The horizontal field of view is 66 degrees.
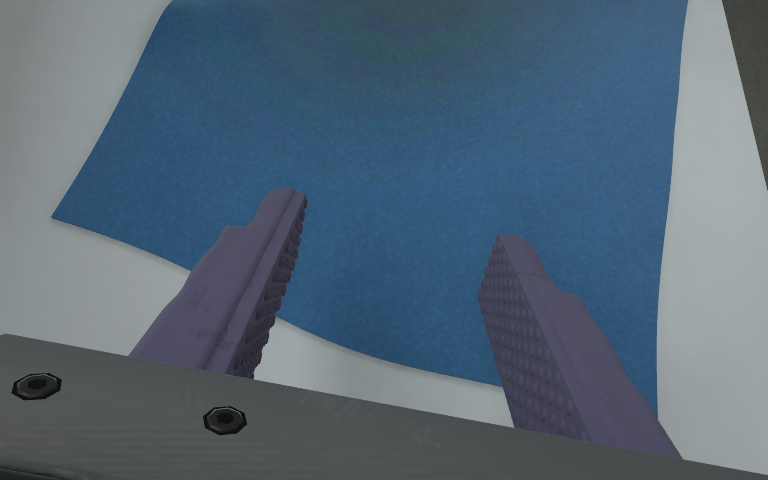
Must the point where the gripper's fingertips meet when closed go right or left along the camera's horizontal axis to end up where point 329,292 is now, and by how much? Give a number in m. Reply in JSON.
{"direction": "left", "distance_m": 0.025}

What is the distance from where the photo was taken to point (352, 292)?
23.4cm

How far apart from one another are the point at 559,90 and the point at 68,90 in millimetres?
222

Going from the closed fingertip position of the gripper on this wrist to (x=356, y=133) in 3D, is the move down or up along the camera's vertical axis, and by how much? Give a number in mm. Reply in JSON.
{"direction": "up", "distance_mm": 50}

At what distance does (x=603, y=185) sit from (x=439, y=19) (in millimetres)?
114

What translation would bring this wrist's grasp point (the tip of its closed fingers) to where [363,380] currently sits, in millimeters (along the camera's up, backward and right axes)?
(-50, -38, -11)

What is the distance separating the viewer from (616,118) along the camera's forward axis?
286mm

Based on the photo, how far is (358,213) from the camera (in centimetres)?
24.8

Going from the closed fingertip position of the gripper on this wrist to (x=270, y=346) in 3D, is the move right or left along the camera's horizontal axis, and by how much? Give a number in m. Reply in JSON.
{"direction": "left", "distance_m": 0.046}

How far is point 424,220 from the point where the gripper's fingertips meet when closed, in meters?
0.07

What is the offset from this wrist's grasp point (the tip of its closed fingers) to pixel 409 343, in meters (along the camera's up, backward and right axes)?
(-0.038, -0.044, 0.006)

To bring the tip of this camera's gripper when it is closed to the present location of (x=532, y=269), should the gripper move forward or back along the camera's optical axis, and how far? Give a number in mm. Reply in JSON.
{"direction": "back", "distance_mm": 26}

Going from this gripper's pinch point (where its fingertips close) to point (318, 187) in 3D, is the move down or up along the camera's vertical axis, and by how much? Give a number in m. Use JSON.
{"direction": "up", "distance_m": 0.025}

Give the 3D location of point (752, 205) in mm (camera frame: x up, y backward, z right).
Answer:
(16, -280, 174)

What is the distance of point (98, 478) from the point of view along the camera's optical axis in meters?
0.06

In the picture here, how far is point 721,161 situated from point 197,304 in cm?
27.2

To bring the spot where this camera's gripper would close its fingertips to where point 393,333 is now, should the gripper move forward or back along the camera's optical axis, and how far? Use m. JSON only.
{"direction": "forward", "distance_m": 0.045}

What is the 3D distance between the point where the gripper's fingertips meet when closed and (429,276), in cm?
6.0

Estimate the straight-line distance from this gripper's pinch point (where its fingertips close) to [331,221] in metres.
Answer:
0.07

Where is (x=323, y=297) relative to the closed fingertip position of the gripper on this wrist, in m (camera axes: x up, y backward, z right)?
(-0.020, -0.046, -0.027)
